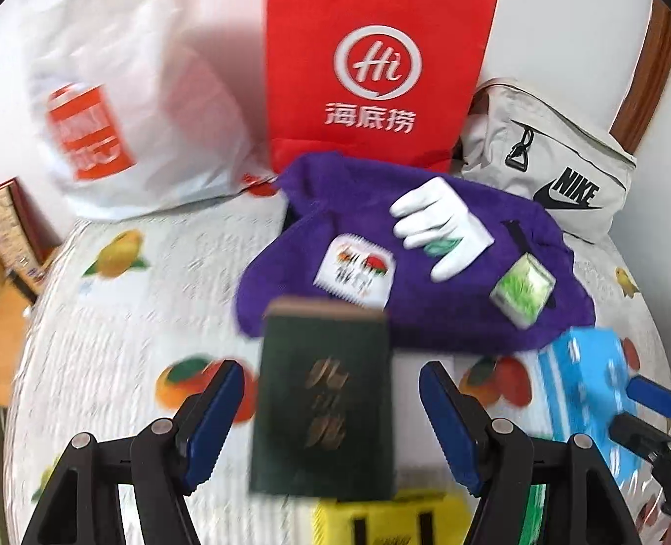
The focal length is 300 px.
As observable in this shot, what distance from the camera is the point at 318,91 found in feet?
0.901

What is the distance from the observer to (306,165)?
325mm

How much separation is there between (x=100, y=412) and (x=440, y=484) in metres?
0.271

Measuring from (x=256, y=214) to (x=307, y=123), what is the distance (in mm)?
117

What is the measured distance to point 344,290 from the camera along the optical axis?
25.2 centimetres

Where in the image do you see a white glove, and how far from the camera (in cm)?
(441, 226), 29.0 cm

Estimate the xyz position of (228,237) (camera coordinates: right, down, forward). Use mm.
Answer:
(-108, -36, 292)

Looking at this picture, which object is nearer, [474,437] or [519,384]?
[474,437]

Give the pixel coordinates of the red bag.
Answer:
[372, 68]

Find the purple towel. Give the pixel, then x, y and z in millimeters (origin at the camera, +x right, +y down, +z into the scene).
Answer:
[416, 290], at (75, 16, 271)

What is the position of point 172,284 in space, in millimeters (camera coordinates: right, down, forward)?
(-150, 10, 252)

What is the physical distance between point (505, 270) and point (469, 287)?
0.066 metres

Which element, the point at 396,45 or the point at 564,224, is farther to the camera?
the point at 564,224

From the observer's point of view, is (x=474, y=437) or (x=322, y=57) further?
(x=322, y=57)

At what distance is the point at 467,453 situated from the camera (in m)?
0.066

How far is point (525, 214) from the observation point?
1.150 ft

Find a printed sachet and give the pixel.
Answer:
(354,270)

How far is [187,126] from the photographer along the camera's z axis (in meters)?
0.224

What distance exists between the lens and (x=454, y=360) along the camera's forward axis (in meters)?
0.237

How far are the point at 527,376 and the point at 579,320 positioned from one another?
9.2cm

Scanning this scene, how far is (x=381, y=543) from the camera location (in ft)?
0.437
